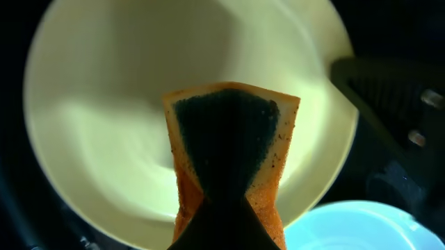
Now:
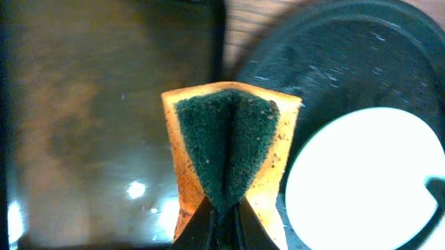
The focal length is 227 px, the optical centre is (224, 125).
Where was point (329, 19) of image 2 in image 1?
out of view
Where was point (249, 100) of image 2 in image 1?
moved
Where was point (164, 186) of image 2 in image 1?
out of view
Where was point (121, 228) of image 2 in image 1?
out of view
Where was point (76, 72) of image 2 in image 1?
out of view
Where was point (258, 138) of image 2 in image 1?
moved
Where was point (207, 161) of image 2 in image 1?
moved
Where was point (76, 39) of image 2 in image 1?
out of view
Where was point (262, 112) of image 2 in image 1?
moved
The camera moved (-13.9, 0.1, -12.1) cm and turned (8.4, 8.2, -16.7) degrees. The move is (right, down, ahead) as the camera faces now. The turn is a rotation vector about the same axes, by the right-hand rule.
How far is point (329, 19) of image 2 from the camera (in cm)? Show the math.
Same point in image 1: out of view, so can't triangulate
Depth ≈ 24.2 cm
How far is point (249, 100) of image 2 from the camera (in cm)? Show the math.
Same point in image 1: it moved, so can't triangulate
Depth ≈ 8.8 cm
